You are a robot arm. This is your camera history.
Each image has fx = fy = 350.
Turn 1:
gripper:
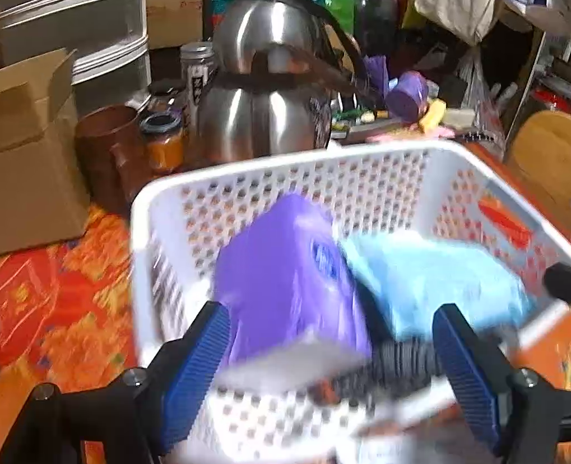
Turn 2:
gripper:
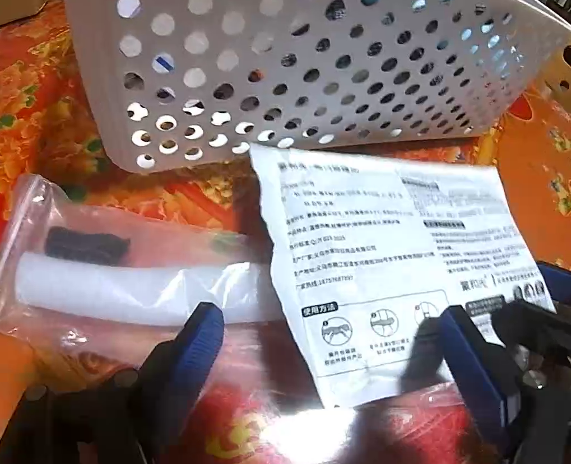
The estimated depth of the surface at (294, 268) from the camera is 5.0 inches.
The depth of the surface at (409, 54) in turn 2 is 4.9 inches.
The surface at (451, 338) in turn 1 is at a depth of 3.8 inches.
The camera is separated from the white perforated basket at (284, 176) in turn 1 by 11.1 inches.
